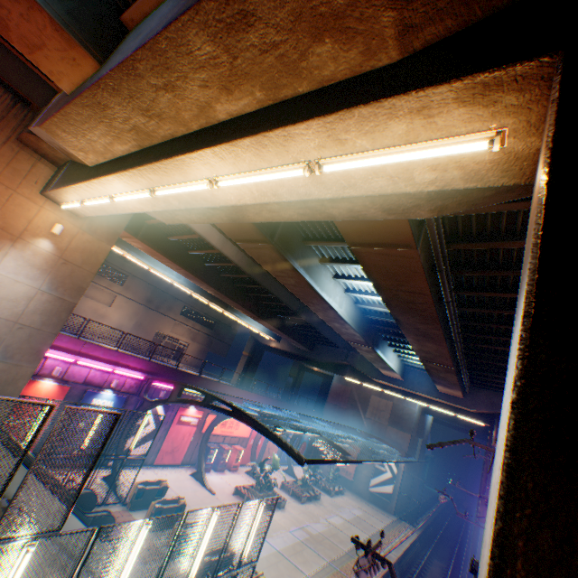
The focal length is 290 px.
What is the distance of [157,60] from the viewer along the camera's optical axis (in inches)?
181

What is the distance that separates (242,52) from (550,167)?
3.96 metres

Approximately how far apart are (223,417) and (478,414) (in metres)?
23.2

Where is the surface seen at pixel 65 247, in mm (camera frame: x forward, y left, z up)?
(12422, 9608, 1766)

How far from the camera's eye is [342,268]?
48.4ft

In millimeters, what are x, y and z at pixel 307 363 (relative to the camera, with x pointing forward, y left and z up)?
(38125, -2442, -9829)

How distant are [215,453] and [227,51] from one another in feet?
92.6

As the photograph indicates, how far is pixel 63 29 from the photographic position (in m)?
5.75

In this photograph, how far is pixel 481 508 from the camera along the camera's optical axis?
19.8m

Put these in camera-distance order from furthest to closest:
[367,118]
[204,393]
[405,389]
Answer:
[405,389] > [204,393] > [367,118]

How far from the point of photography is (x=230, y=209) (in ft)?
26.9

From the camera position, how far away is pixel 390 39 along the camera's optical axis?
3221mm

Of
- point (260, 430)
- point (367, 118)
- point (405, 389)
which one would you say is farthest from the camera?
point (405, 389)

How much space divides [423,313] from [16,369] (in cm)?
1680

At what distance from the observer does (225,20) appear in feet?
12.0

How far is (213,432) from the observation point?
84.5 feet

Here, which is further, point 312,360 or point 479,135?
point 312,360

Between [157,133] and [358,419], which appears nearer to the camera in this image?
[157,133]

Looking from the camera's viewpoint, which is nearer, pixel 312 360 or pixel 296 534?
pixel 296 534

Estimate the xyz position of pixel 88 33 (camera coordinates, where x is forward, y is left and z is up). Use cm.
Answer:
(605, 420, 534)

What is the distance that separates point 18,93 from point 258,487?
89.2ft

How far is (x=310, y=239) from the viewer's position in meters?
12.9

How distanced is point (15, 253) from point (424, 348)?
19.9m
